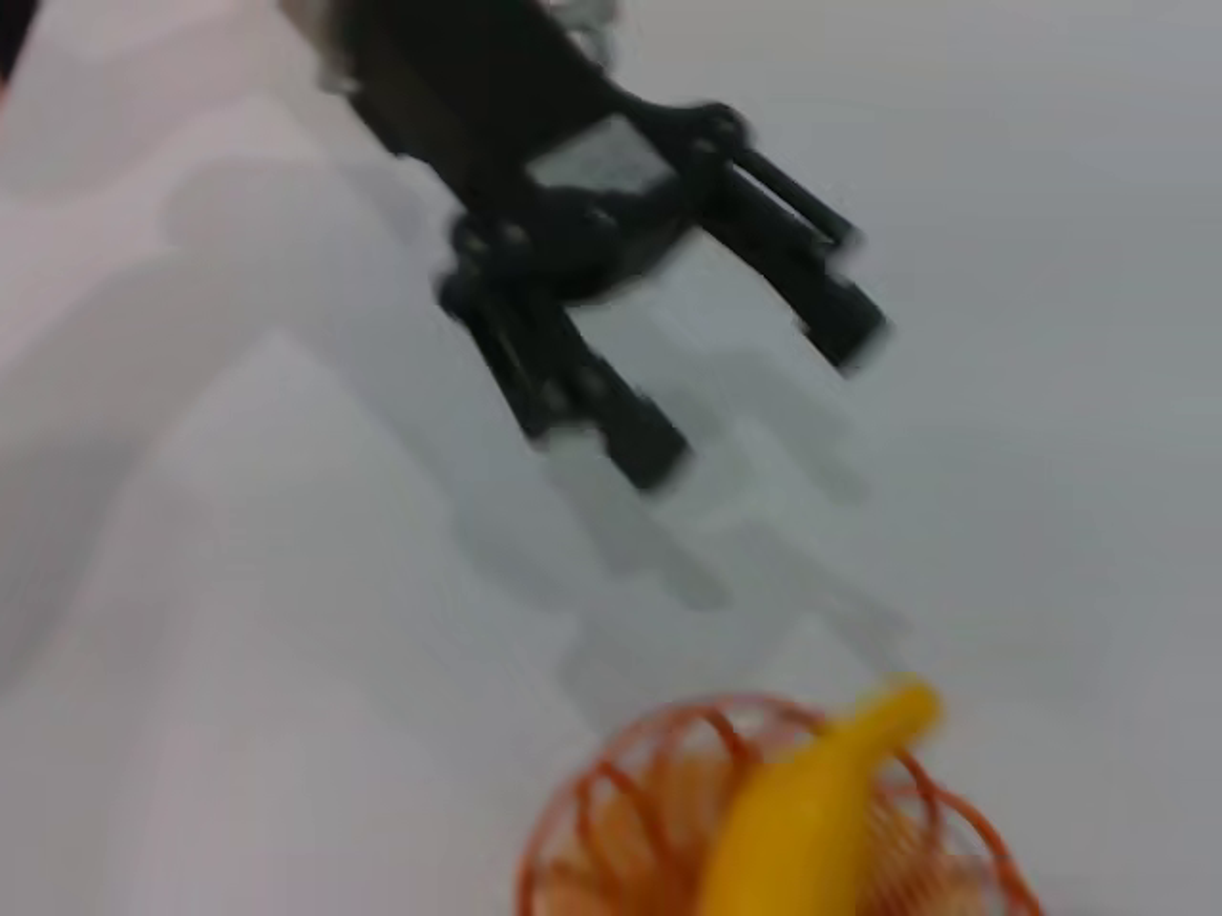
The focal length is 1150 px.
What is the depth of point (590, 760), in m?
0.325
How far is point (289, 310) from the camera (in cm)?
42.4
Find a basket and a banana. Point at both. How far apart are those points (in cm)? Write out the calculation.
Basket: at (594, 823), depth ≈ 28.5 cm
Banana: at (800, 823), depth ≈ 26.4 cm
Difference in the image plane ≈ 4.8 cm
Depth difference = 28.5 - 26.4 = 2.1 cm
Total distance = √(difference in the image plane² + depth difference²) = √(4.8² + 2.1²) = 5.2 cm
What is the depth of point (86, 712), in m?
0.324
